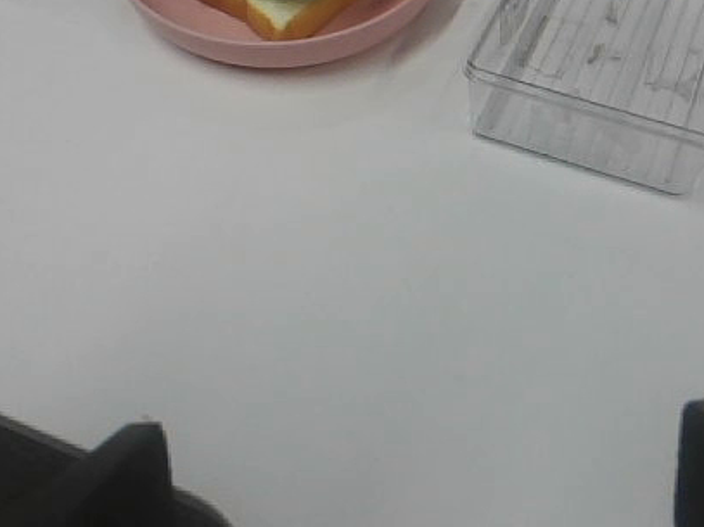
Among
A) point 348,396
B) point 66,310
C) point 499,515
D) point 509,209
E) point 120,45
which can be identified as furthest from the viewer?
point 120,45

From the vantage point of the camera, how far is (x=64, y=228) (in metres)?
0.43

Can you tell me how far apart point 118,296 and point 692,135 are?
0.28 metres

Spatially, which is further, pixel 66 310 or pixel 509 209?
pixel 509 209

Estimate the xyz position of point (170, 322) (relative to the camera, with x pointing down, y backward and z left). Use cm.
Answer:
(2.6, -39.9, 8.2)

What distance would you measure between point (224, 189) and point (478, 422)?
17.7 cm

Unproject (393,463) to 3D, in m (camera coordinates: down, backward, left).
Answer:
(0.083, -0.358, -0.017)

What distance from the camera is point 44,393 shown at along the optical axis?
38.1cm

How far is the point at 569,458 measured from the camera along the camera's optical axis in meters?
0.36

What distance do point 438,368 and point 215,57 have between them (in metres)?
0.22

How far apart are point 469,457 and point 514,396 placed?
35 mm

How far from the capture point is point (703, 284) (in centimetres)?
40.5

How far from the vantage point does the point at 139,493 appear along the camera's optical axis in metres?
0.11

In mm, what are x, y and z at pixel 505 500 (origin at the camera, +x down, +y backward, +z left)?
(95, -347, -62)

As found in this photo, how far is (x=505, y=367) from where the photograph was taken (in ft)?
1.25

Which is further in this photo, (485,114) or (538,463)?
(485,114)

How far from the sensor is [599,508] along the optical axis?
0.34 metres

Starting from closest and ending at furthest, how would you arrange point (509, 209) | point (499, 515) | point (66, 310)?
point (499, 515) < point (66, 310) < point (509, 209)

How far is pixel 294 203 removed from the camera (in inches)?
17.26

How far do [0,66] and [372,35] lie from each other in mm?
208

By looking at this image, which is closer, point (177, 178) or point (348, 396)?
point (348, 396)

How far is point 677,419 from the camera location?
366 mm

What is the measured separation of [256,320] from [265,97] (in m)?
0.14
